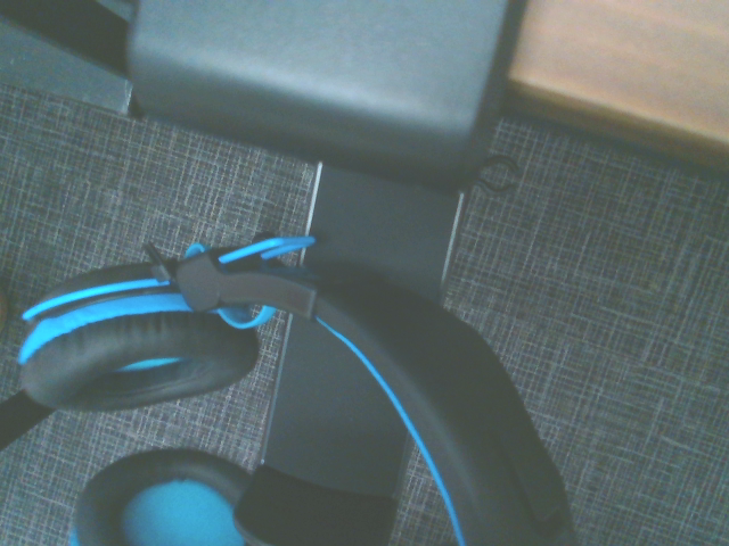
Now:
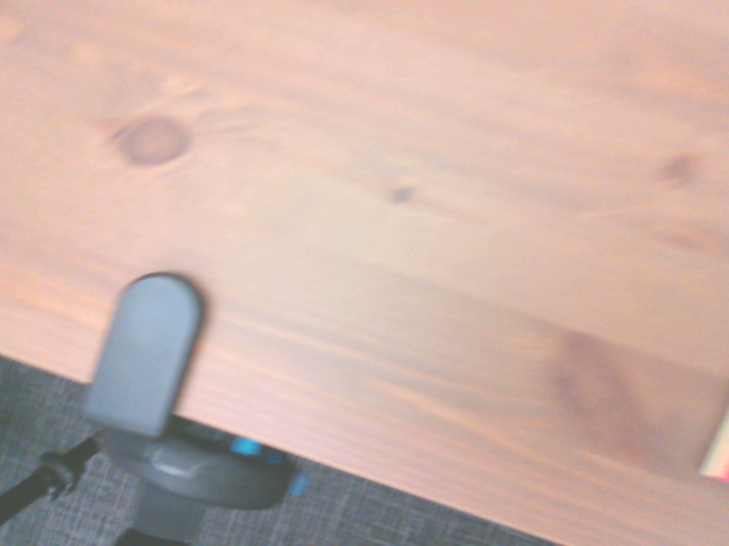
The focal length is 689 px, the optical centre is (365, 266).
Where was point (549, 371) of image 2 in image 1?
out of view
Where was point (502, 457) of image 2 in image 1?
out of view
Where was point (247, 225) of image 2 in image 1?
out of view
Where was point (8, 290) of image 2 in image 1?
out of view
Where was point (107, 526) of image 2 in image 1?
[158, 430]
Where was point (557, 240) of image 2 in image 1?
out of view
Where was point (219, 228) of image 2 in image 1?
out of view
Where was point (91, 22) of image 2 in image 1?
out of view
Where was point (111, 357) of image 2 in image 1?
out of view
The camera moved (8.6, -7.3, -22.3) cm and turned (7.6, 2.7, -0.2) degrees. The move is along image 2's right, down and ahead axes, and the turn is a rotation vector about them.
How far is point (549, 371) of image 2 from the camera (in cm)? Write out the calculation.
Match in image 1: out of view, so can't triangulate
Depth: about 29.0 cm
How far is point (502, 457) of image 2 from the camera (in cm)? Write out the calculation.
Match in image 1: out of view, so can't triangulate
Depth: about 29.2 cm
